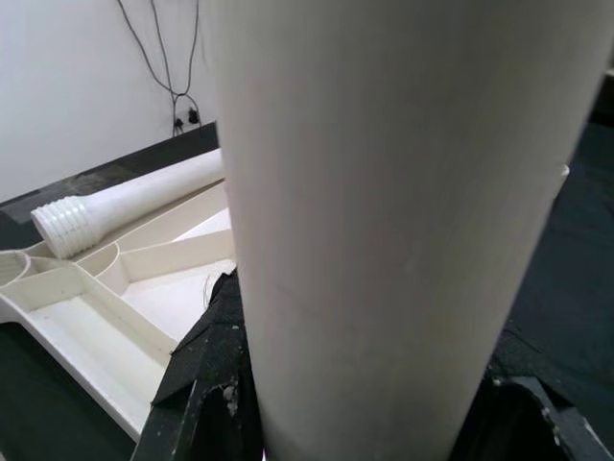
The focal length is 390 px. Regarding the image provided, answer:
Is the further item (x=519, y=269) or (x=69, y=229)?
(x=69, y=229)

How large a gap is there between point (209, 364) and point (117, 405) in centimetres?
21.0

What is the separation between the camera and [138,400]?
9.56 inches

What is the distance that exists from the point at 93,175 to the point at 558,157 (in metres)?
0.563

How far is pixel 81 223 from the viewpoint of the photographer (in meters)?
0.331

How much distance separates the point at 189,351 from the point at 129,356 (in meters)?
0.239

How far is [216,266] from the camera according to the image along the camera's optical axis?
0.360 m

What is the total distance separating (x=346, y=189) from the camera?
50mm

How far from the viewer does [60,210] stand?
0.323 metres

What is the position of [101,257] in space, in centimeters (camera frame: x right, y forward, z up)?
(-17.6, 33.0, -2.6)

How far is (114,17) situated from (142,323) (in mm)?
814

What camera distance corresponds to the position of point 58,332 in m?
0.282

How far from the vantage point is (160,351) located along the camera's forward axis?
0.897 feet

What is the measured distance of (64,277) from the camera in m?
0.308

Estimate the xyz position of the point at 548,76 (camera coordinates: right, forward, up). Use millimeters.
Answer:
(28, 46, 18)

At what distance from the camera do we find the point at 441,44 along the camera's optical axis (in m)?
0.043

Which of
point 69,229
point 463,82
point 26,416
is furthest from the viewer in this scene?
point 69,229

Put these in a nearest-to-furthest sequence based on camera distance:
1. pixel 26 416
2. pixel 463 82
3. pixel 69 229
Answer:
pixel 463 82, pixel 26 416, pixel 69 229

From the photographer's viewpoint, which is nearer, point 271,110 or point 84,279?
point 271,110

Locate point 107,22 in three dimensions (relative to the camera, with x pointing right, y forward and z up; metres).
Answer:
(-0.428, 0.827, 0.437)

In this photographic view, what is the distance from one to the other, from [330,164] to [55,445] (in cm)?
26.1

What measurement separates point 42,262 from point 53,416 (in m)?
0.132

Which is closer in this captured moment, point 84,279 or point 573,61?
point 573,61
